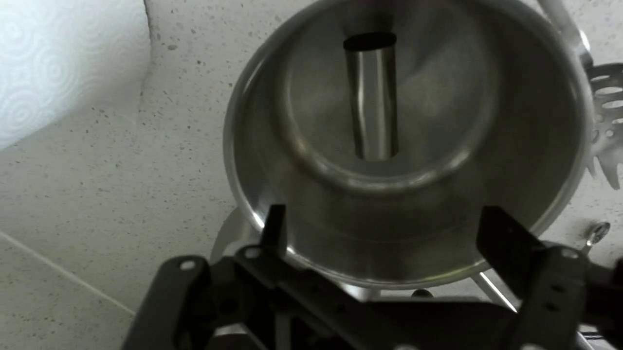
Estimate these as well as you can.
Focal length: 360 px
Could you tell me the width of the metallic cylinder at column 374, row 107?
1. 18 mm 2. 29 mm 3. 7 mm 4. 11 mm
2. 29 mm
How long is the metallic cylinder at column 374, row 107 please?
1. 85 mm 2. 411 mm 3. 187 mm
1. 85 mm
